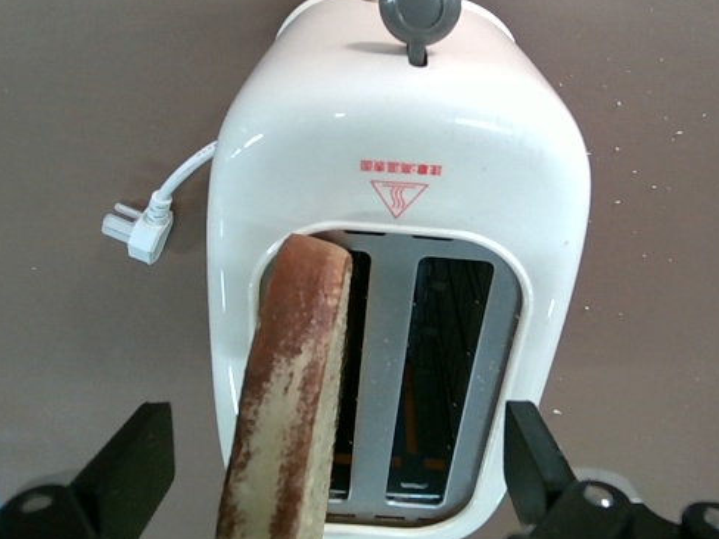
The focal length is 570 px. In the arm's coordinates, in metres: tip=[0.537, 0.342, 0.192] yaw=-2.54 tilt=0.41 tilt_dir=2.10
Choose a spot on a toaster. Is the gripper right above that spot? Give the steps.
Toaster: pixel (395, 133)
Going straight down, the gripper lands at: (340, 412)
Gap right in the image ≈ 0.016 m
Gap up in the image ≈ 0.071 m
Image right, in the arm's axes = (cos(yaw), sin(yaw)) = (cos(-2.54), sin(-2.54)) = (-0.824, -0.566)
Image up, in the arm's axes = (-sin(yaw), cos(yaw)) = (0.566, -0.824)
Move = gap right · image right + gap up · image up = 0.016 · (-0.824, -0.566) + 0.071 · (0.566, -0.824) = (0.027, -0.068) m
Goal = tip + move = (0.537, 0.342) + (0.027, -0.068) = (0.564, 0.274) m
Length of the move = √(0.027² + (-0.068)²) = 0.073 m
Lined up (within 0.02 m)? 0.073 ≥ 0.02, so no
